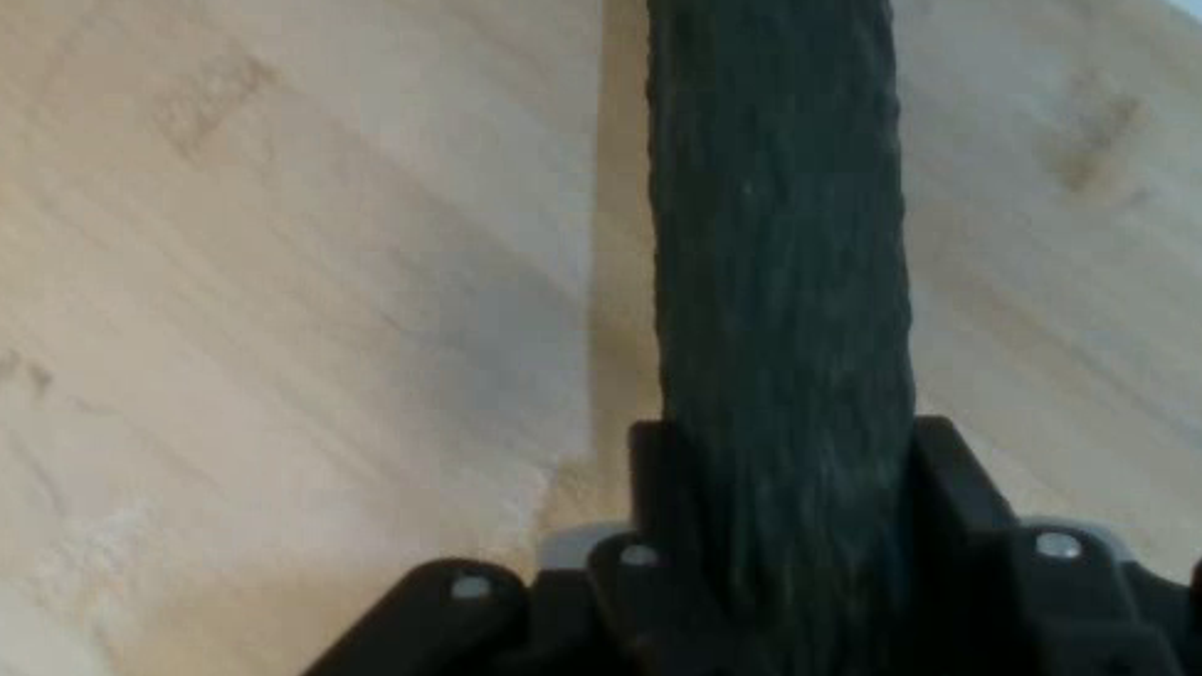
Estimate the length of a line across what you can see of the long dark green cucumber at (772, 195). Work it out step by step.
Real size ≈ 2.9 cm
Edges: (652, 202), (901, 188)
Size in pixels = √((901 − 652)² + (202 − 188)²) = 249 px
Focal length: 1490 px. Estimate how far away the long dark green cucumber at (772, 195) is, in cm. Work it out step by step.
Distance from the camera = focal length × real size ÷ size in pixels = 1490 × 2.9 ÷ 249 = 17.4 cm
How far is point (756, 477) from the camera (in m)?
0.158
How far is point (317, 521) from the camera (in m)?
0.239
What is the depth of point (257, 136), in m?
0.262
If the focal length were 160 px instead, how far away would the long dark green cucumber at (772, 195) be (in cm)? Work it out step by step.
Distance from the camera = focal length × real size ÷ size in pixels = 160 × 2.9 ÷ 249 = 1.9 cm
